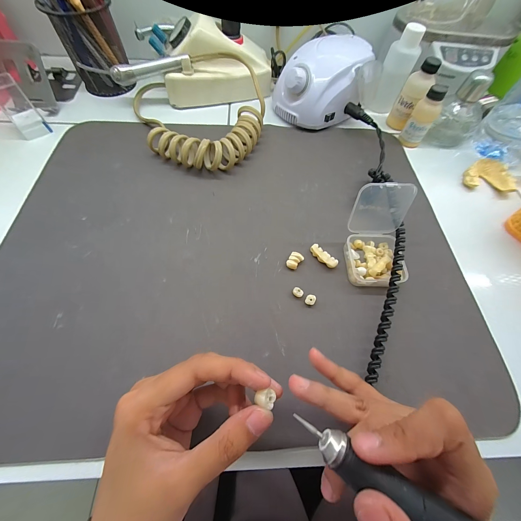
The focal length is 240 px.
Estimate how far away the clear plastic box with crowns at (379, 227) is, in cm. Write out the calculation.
Edges: (390, 182), (357, 286)
Actual size ~ 11.0 cm
Size in the image = sqrt((390 - 357)**2 + (286 - 182)**2) = 109 px
Distance from the camera = focal length * actual size / size in the image = 240 * 11.0 / 109 = 24.2 cm
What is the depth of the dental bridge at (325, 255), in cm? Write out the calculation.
Edges: (310, 247), (336, 267)
Actual size ~ 3.5 cm
Size in the image = sqrt((336 - 310)**2 + (267 - 247)**2) = 33 px
Distance from the camera = focal length * actual size / size in the image = 240 * 3.5 / 33 = 25.5 cm
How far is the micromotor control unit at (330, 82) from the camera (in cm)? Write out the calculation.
Edges: (344, 33), (308, 130)
Actual size ~ 15.4 cm
Size in the image = sqrt((344 - 308)**2 + (130 - 33)**2) = 103 px
Distance from the camera = focal length * actual size / size in the image = 240 * 15.4 / 103 = 35.9 cm
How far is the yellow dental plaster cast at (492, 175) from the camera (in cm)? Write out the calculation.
Edges: (461, 179), (517, 185)
Actual size ~ 7.5 cm
Size in the image = sqrt((517 - 461)**2 + (185 - 179)**2) = 56 px
Distance from the camera = focal length * actual size / size in the image = 240 * 7.5 / 56 = 32.1 cm
